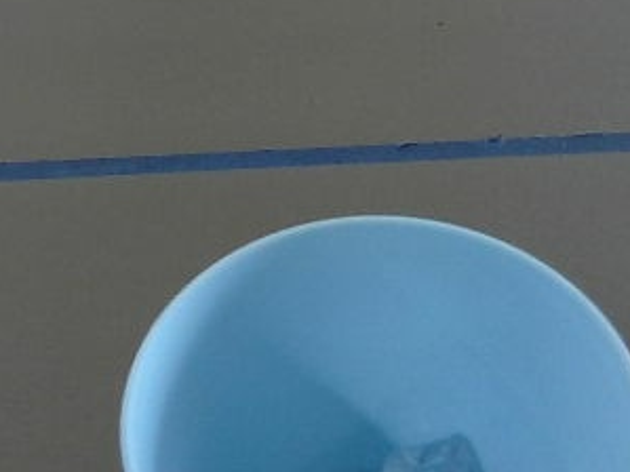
> Find the real distance, not the image one, between the spot at pixel [274, 188] and the spot at pixel [203, 266].
1.6 inches
> farther from camera: the spot at pixel [167, 106] than the spot at pixel [268, 441]? Yes or no?
yes
> The spot at pixel [203, 266] vs the spot at pixel [296, 458]: is the first one farther from the camera? Yes or no?
yes
> Verify: the spot at pixel [274, 188] has smaller depth from the camera than the spot at pixel [430, 1]. Yes or no?
yes
> i need the depth for the spot at pixel [264, 462]
7.6 inches
